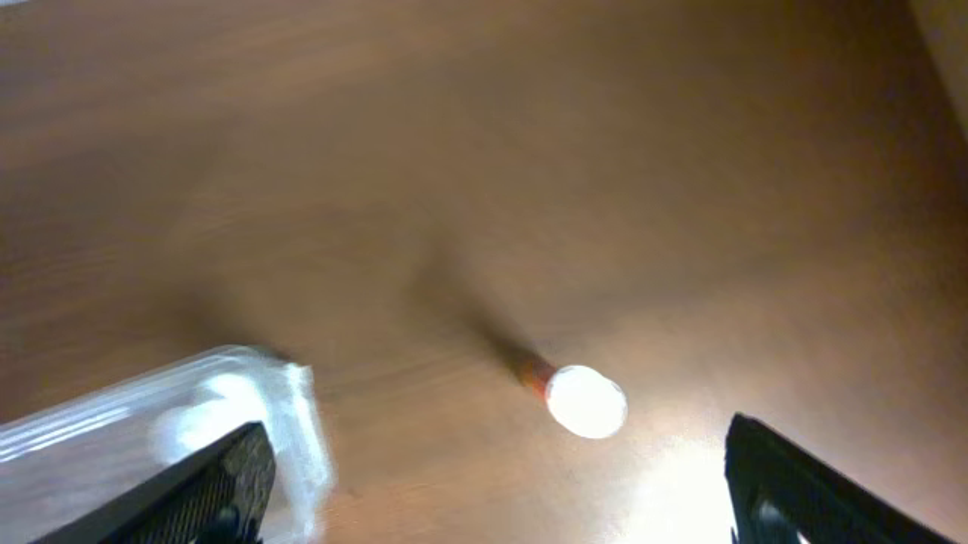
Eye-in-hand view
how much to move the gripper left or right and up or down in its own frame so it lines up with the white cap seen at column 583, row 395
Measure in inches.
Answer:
2.2 inches to the right / 4.0 inches down.
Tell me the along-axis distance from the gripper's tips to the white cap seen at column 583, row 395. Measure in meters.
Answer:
0.142 meters.
